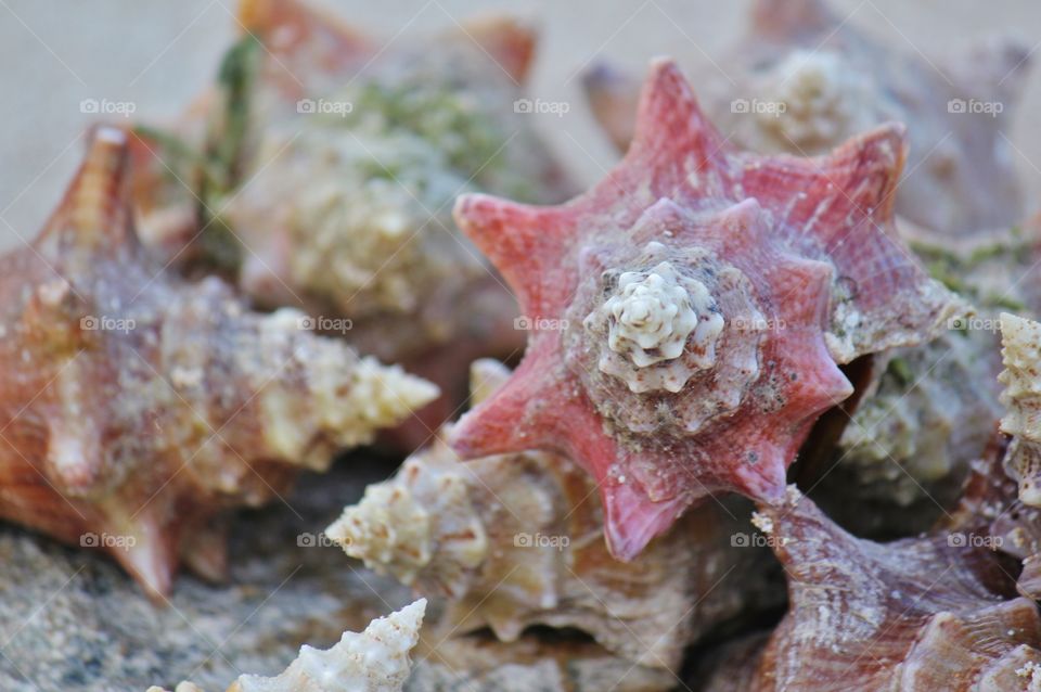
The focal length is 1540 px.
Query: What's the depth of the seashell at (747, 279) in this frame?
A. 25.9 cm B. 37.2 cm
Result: B.
